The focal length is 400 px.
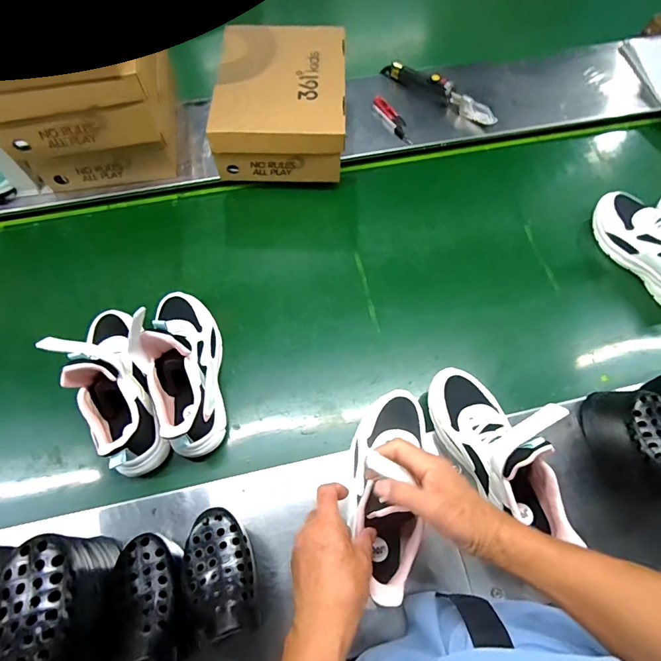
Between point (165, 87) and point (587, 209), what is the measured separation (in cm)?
86.5

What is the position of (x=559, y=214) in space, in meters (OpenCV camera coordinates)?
(0.459, -0.231, 0.799)

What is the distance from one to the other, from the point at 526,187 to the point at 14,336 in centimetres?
100.2

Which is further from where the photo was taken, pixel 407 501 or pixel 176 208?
pixel 176 208

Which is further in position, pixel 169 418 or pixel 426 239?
pixel 426 239

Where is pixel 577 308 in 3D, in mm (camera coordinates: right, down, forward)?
(442, -39, 716)

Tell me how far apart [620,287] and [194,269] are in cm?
78.1

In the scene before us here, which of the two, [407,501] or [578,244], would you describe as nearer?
[407,501]

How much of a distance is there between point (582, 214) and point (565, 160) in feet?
0.474

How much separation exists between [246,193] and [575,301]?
661 millimetres

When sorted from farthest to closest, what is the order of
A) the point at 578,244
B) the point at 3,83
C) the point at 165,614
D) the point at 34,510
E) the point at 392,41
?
the point at 392,41, the point at 578,244, the point at 34,510, the point at 3,83, the point at 165,614

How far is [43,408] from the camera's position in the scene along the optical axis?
62.5cm

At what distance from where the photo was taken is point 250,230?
2.574 ft

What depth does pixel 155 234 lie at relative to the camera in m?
0.772

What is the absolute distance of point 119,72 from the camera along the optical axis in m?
0.560

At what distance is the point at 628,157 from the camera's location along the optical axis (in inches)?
33.35

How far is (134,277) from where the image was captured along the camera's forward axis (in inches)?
28.57

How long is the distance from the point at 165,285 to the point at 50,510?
0.392 meters

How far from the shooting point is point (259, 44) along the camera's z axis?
0.756 meters

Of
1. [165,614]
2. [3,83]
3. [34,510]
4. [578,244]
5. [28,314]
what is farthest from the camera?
[578,244]

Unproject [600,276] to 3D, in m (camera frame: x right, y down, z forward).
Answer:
(0.502, -0.100, 0.742)

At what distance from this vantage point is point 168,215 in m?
0.790

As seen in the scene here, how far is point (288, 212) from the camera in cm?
80.4
